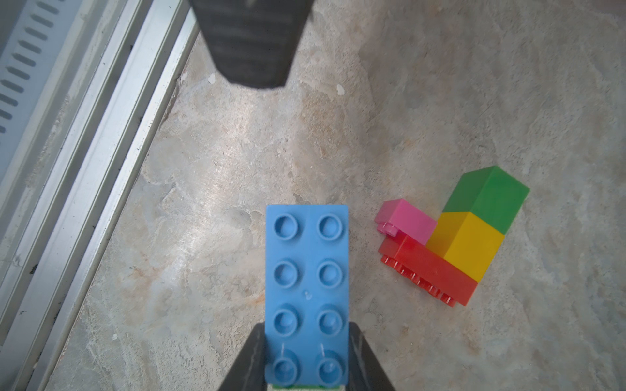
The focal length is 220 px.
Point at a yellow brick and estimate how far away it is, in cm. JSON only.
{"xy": [466, 240], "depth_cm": 16.4}
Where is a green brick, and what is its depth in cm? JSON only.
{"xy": [490, 194], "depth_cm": 16.3}
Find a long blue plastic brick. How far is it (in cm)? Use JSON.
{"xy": [305, 230], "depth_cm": 8.8}
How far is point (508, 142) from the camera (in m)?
0.21
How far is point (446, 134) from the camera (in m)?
0.20
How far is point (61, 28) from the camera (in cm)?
18.4
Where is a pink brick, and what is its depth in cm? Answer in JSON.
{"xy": [398, 216], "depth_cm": 16.5}
